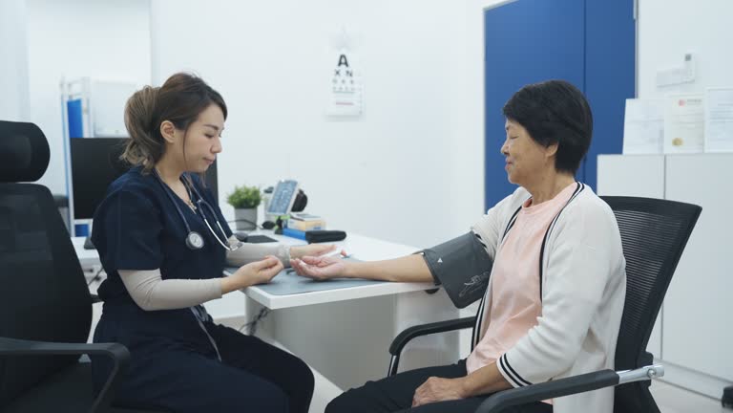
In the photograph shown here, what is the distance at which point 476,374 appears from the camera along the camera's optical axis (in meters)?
1.38

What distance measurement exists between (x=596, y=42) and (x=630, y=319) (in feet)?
8.82

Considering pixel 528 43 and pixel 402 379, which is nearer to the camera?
pixel 402 379

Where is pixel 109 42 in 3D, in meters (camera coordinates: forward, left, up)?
(6.29, 2.57, 1.63)

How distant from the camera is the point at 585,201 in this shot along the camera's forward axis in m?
1.31

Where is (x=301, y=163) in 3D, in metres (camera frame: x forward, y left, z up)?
(4.29, 0.44, 0.30)

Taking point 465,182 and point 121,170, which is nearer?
point 121,170

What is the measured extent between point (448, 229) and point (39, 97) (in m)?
4.36

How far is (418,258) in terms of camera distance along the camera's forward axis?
5.72ft

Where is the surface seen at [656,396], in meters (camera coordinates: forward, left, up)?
(2.75, -1.26, -0.83)

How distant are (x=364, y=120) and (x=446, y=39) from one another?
3.03 ft

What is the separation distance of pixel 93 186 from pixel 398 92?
257cm

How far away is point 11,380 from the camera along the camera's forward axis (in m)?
1.47

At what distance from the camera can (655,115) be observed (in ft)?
9.93

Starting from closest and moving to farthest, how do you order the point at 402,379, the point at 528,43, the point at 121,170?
the point at 402,379
the point at 121,170
the point at 528,43

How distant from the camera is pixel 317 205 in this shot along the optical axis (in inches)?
173

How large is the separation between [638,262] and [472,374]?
42cm

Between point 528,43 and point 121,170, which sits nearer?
point 121,170

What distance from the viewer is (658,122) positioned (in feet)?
9.93

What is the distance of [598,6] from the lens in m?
3.57

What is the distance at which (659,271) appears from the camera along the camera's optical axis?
1.26 meters

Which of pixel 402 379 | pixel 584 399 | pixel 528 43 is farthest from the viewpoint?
pixel 528 43

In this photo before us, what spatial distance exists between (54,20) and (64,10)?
5.3 inches
